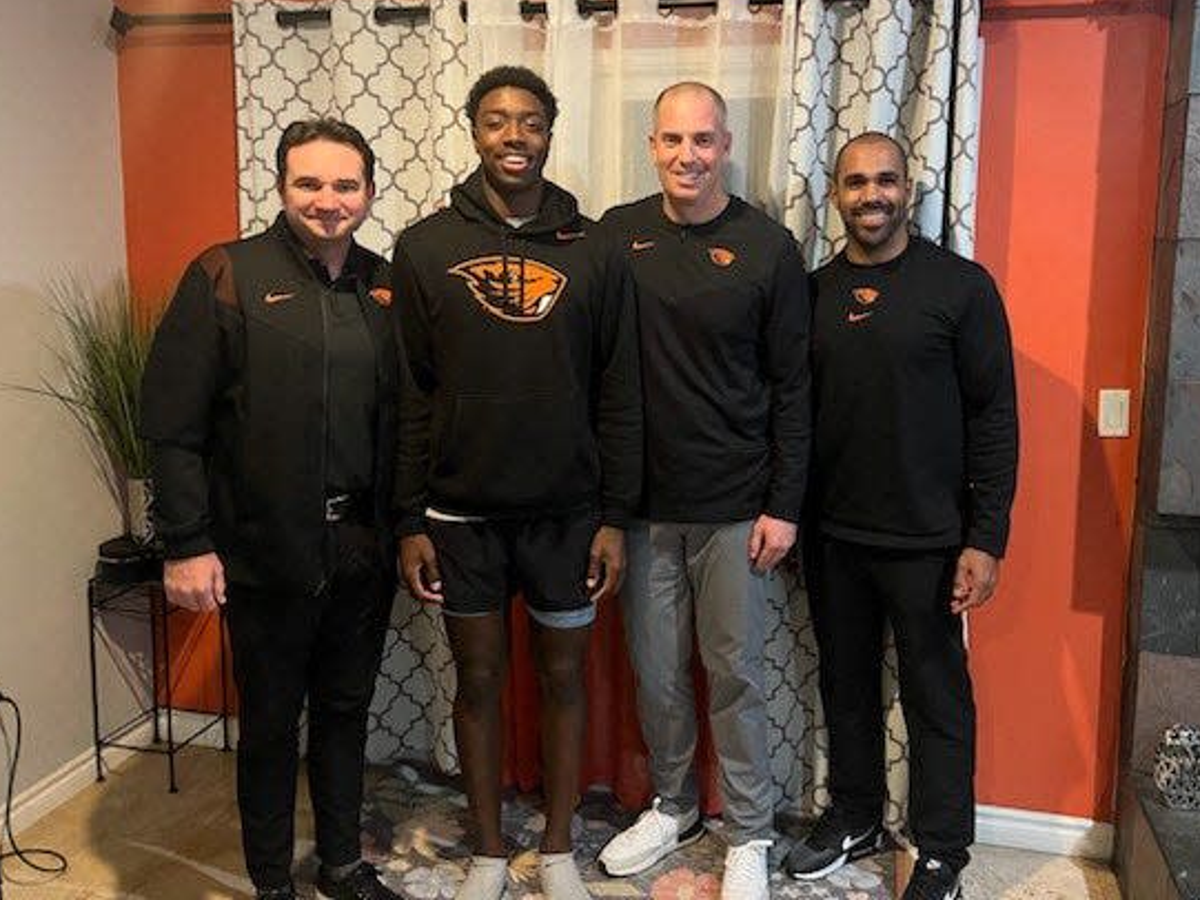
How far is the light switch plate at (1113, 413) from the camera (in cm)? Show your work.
Endpoints: (1113, 388), (1113, 438)
Real span ≈ 10.9 cm
Apparent span = 438 − 388 = 50 px
Focal length ≈ 1080 px
Depth = focal length × real span ÷ apparent span = 1080 × 10.9 ÷ 50 = 235.4 cm
